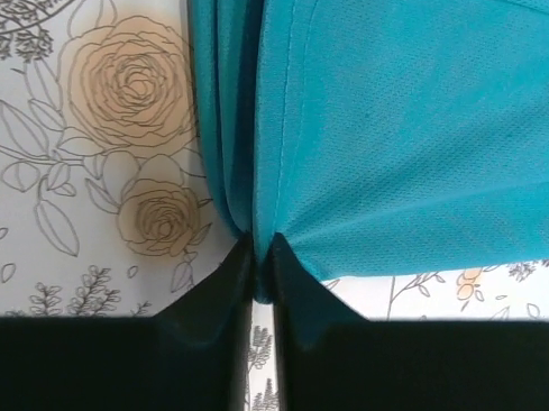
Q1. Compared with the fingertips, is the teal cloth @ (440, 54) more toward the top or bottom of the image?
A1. The teal cloth @ (440, 54) is closer to the top edge than the fingertips.

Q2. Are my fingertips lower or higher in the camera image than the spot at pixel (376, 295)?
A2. In the camera image, the fingertips appear higher than the spot at pixel (376, 295).

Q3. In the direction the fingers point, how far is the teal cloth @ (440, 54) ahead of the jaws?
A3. About 4.5 centimetres, forward only.

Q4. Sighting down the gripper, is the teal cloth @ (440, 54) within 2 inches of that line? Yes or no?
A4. No.

